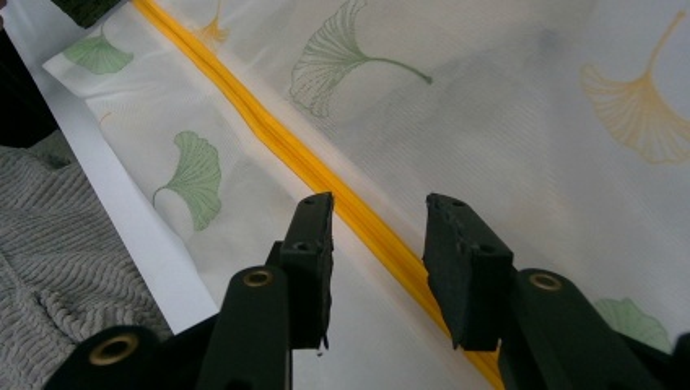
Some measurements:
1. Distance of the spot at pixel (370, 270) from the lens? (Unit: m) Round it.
approx. 0.17 m
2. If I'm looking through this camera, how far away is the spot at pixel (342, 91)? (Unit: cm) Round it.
approx. 20 cm
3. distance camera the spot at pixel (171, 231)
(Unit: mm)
approx. 222 mm
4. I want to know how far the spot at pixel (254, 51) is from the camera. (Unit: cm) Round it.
approx. 23 cm
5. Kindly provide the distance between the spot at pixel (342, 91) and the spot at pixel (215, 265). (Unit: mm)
approx. 122 mm
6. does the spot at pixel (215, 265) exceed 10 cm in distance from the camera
yes
